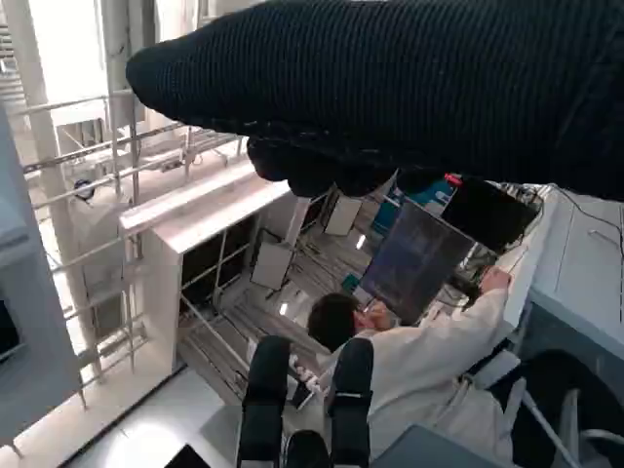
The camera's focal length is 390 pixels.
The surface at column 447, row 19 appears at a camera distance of 0.055 m.
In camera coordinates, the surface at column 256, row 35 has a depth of 0.067 m.
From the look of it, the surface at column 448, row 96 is 0.057 m from the camera.
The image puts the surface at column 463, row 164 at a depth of 0.061 m.
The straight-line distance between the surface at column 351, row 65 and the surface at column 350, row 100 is 0.005 m.
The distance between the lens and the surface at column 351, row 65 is 0.061 m.
